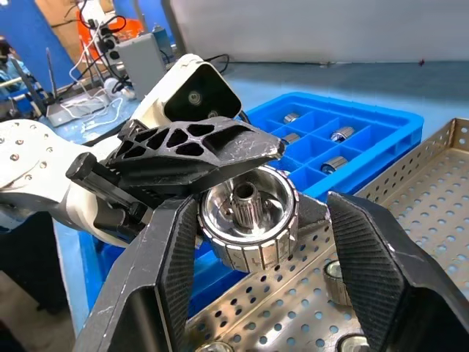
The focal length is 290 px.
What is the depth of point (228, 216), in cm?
11.0
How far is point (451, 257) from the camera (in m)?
0.237
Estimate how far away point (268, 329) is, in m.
0.222
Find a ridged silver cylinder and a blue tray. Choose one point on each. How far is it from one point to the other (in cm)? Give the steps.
Ridged silver cylinder: pixel (248, 213), depth: about 10.3 cm
Blue tray: pixel (318, 121), depth: about 43.7 cm
Gap across the image: about 15.9 cm
Depth gap = 43.7 - 10.3 = 33.4 cm
Distance = sqrt(gap across the image^2 + depth gap^2) = sqrt(15.9^2 + 33.4^2) = 37.0 cm
